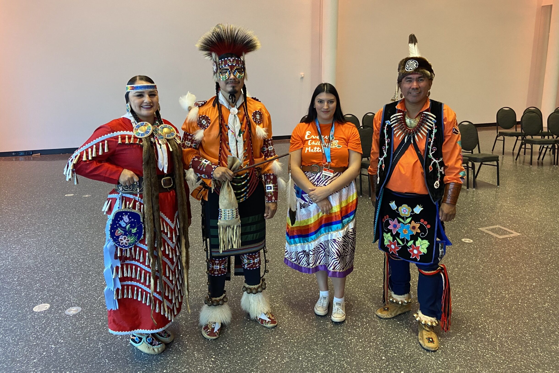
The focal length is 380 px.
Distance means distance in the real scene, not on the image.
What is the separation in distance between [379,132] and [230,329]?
54.5 inches

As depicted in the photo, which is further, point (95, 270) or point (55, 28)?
point (55, 28)

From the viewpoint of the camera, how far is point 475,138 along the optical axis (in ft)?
17.6

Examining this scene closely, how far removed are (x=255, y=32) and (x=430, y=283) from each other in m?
7.64

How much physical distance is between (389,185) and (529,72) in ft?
41.0

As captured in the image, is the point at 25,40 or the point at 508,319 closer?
the point at 508,319

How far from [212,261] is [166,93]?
689 centimetres

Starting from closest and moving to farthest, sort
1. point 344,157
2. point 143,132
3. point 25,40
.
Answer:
point 143,132, point 344,157, point 25,40

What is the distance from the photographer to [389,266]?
2217 millimetres

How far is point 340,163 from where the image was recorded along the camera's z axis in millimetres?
2059

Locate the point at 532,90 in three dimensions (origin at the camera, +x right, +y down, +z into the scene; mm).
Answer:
(7939, -3012, 11773)

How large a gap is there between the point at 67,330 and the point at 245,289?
103 cm

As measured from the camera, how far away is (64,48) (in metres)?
7.36

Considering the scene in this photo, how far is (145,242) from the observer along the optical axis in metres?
1.81

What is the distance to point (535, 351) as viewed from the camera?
1.90 metres

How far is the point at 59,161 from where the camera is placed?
7.25m

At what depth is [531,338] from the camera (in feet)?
6.57

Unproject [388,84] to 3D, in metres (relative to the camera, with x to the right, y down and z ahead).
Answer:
(2.91, -2.74, 10.05)

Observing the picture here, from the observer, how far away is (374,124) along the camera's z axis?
2029 millimetres

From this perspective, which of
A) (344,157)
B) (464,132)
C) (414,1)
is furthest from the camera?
(414,1)

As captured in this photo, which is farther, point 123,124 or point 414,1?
point 414,1

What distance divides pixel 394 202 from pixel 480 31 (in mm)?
11001

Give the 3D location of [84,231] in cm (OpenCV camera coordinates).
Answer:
(-190, 44, 366)
